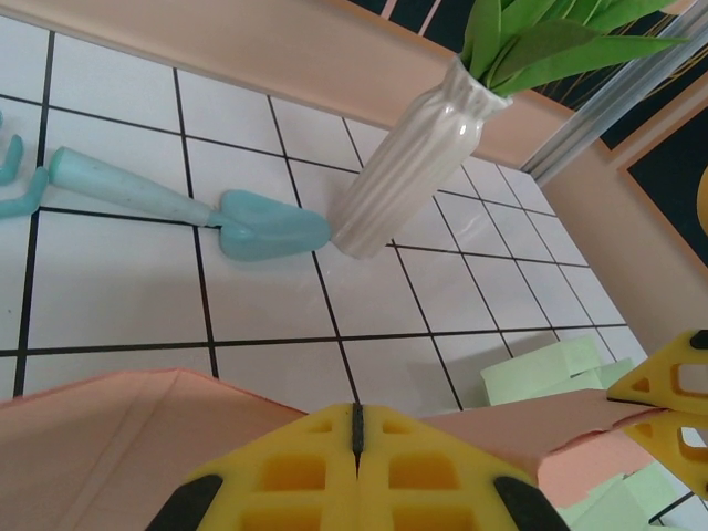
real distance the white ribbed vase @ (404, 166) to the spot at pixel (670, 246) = 527 mm
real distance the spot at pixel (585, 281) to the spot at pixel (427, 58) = 385 mm
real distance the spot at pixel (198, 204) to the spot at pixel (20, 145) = 117 mm
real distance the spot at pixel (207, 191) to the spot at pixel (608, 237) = 636 mm
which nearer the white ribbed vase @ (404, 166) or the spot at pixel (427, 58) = The white ribbed vase @ (404, 166)
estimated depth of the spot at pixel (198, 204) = 323 mm
